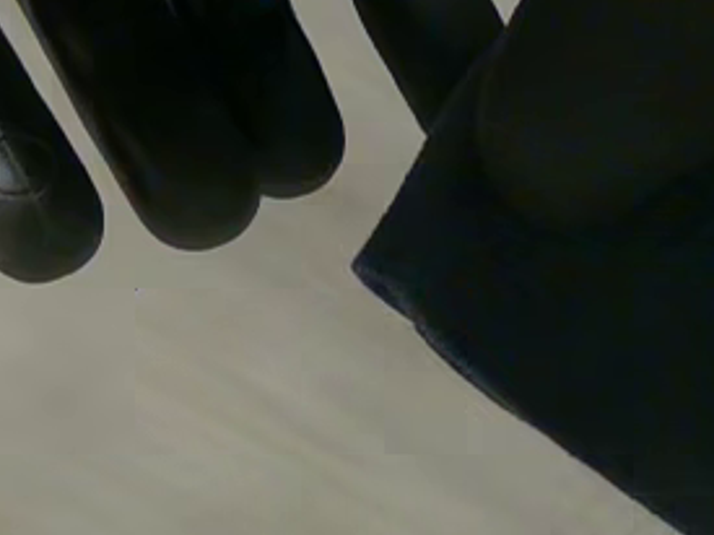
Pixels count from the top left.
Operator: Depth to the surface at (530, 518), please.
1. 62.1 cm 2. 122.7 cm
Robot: 1.
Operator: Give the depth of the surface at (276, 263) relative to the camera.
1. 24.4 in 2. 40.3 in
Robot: 1.
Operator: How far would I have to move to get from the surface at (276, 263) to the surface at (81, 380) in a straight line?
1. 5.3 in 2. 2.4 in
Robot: 1.
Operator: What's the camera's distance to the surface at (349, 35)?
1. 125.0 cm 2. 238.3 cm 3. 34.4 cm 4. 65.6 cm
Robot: 4.
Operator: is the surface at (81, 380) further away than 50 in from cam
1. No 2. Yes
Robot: 1.
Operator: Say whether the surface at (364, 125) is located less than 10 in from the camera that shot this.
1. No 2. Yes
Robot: 1.
